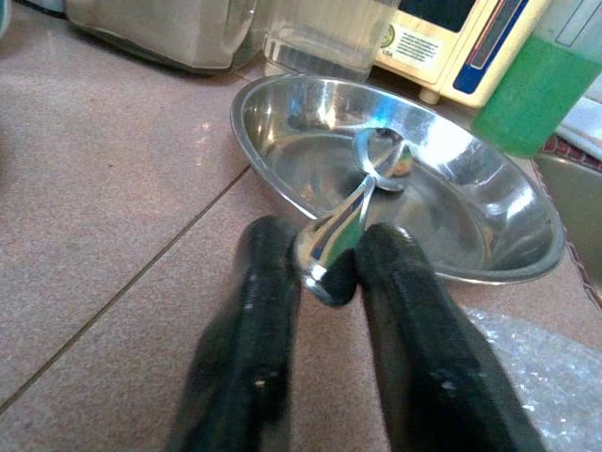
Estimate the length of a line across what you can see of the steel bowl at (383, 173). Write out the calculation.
Real size ≈ 15.3 cm
Opposite edges: (232, 119), (563, 237)
Size in pixels = sqrt((563 - 232)^2 + (237 - 119)^2) = 351 px
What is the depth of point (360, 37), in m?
0.27
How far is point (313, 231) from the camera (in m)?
0.11
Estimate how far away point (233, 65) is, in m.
0.25
